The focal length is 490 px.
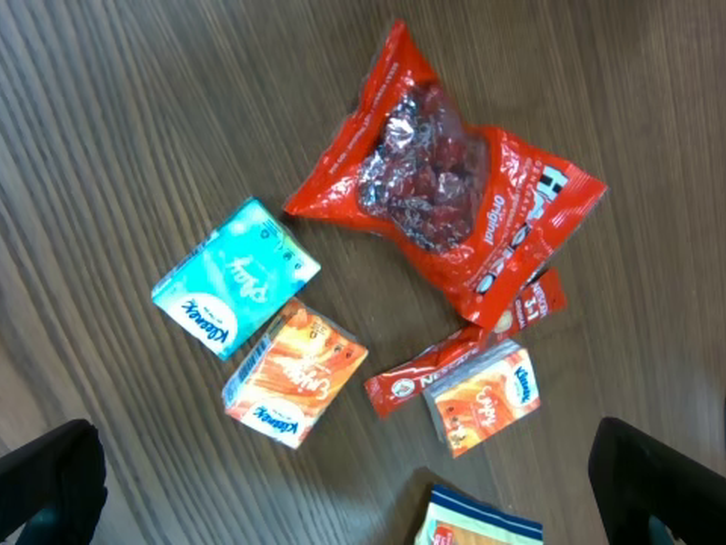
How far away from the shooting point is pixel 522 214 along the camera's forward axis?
293mm

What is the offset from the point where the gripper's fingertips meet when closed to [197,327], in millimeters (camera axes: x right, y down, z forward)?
(-81, -5, 155)

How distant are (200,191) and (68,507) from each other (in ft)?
0.655

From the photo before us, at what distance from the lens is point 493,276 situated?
0.312 m

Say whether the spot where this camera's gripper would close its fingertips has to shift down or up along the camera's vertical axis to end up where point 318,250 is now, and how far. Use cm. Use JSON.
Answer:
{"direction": "up", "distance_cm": 4.7}

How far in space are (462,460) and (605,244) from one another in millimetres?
192

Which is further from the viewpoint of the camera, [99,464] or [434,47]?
[434,47]

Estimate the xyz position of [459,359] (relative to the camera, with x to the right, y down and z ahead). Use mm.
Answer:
(64, 58, 332)

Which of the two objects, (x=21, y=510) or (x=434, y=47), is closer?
(x=21, y=510)

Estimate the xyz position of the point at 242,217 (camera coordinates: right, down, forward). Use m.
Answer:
(-0.061, -0.028, 0.247)

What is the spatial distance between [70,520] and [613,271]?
0.377m

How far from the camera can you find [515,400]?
13.33 inches

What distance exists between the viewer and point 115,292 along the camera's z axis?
260 millimetres

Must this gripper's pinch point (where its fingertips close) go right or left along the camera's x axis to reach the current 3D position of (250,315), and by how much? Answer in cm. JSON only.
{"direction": "left", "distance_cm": 5.5}

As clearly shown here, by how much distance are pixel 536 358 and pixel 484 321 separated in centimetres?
7.6

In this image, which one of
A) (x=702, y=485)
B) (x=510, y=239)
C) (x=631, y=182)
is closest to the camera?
(x=702, y=485)

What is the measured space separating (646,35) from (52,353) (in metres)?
0.416

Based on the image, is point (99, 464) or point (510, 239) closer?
point (99, 464)

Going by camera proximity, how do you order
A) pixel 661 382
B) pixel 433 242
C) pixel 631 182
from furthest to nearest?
pixel 661 382
pixel 631 182
pixel 433 242

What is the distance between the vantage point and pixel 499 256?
0.980 feet

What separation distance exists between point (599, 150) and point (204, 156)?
261 mm

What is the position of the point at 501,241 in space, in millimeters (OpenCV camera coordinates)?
(80, -18, 288)

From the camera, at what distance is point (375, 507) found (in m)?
0.354

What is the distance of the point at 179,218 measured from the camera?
0.261 m

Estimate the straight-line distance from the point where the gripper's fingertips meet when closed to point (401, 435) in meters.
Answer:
0.264

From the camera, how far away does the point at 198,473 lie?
30.1 centimetres

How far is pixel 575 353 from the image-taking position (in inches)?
14.95
